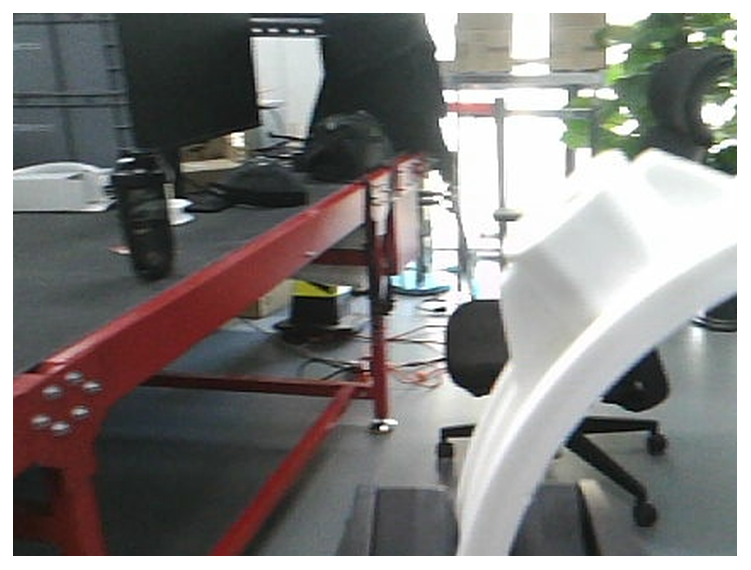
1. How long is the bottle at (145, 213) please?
The maximum extent of the bottle at (145, 213) is roughly 22 cm.
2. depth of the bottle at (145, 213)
Relative to the camera, the bottle at (145, 213) sits at a depth of 140 cm.
